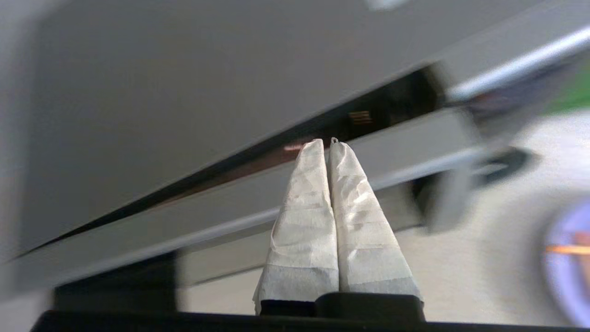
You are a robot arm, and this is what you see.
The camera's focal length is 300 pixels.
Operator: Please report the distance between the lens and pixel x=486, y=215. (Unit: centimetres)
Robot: roughly 39.2 cm
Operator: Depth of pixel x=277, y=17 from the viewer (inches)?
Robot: roughly 10.1 in
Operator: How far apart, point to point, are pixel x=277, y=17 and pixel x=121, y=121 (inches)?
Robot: roughly 7.2 in
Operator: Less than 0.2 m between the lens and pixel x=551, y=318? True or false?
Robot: false
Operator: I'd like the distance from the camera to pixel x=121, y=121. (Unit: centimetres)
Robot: roughly 29.4 cm
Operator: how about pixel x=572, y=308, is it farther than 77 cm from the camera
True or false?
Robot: false
